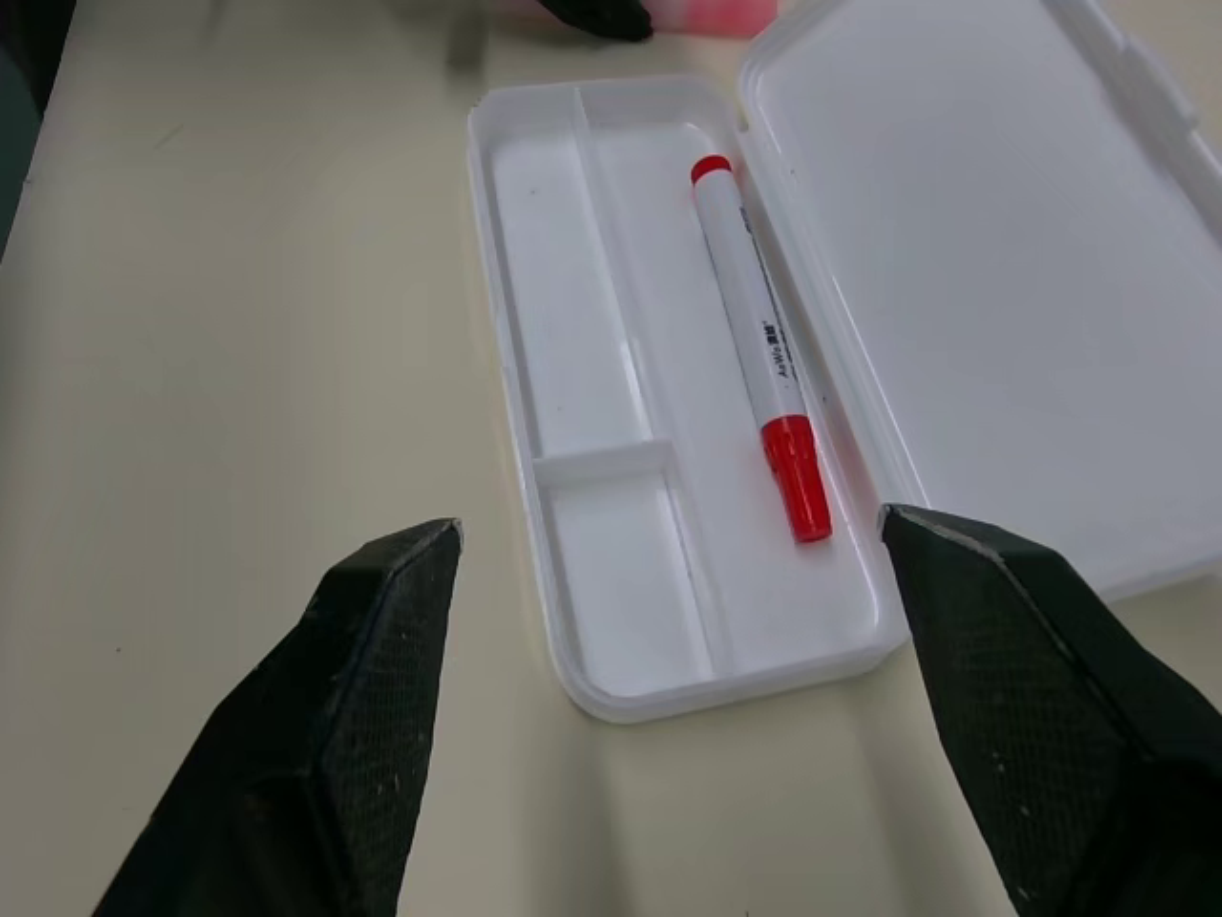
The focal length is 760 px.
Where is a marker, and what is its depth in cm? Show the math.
Position in the image: (774, 392)
Opposite edges: (739, 355), (784, 342)
Size in the image = √((784 - 739)² + (355 - 342)²) = 47 px
True size ≈ 1.3 cm
Depth = focal length × true size / size in the image = 760 × 1.3 / 47 = 21.0 cm
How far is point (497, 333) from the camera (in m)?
0.20
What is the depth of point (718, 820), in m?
0.16
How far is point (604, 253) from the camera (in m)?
0.23
